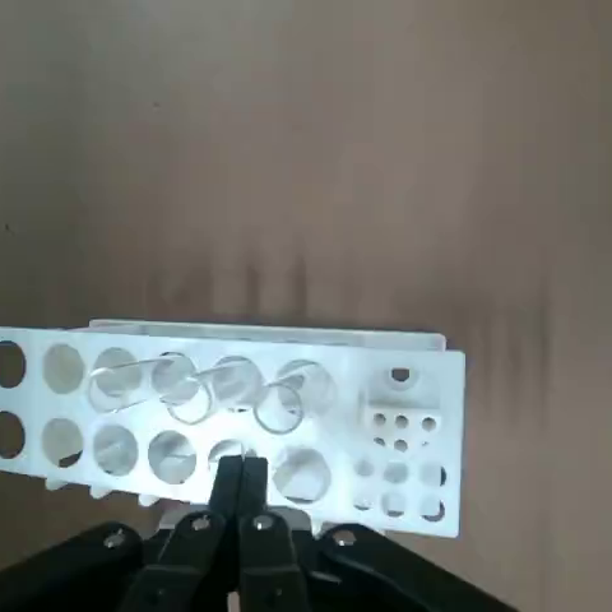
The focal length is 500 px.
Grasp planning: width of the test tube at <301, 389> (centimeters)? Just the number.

1.8

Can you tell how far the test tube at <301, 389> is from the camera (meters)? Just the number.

0.194

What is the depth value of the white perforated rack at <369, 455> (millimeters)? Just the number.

188

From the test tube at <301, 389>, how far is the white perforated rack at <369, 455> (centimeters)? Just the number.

3.6

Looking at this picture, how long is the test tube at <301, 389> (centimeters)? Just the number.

3.4

